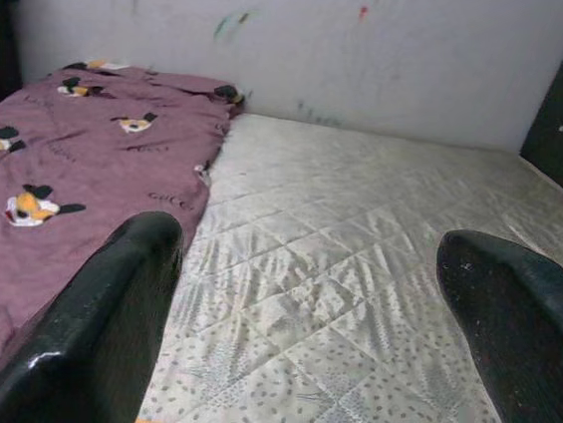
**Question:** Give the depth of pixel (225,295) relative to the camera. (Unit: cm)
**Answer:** 61.2 cm.

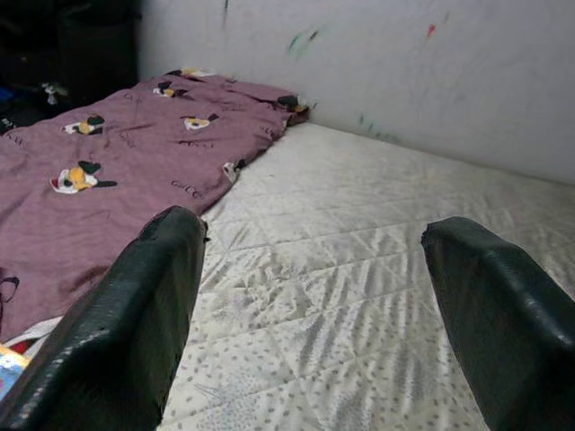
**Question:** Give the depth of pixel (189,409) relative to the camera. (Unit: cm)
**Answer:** 43.4 cm.

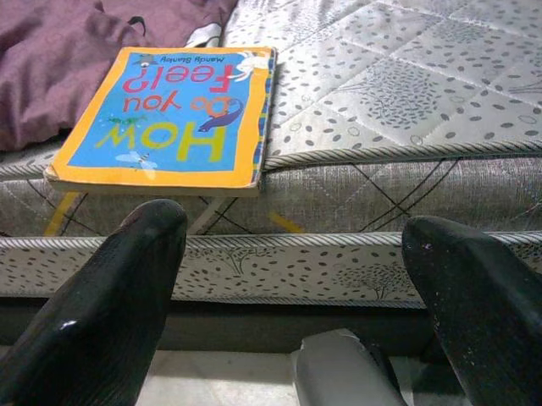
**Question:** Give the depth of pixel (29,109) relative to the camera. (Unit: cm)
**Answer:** 30.4 cm.

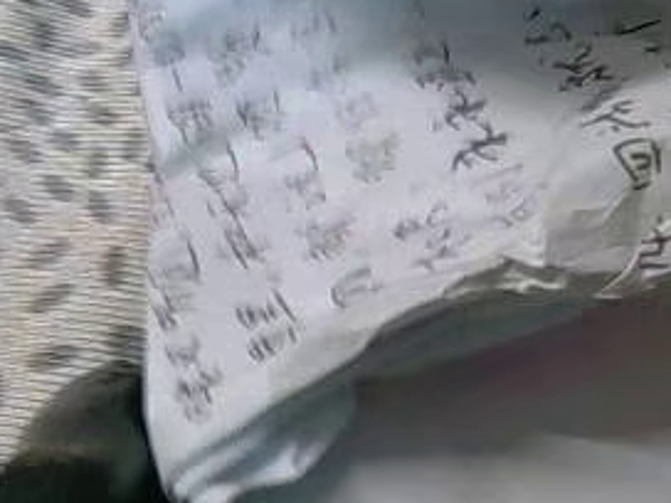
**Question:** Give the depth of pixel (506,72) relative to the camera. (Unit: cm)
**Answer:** 10.1 cm.

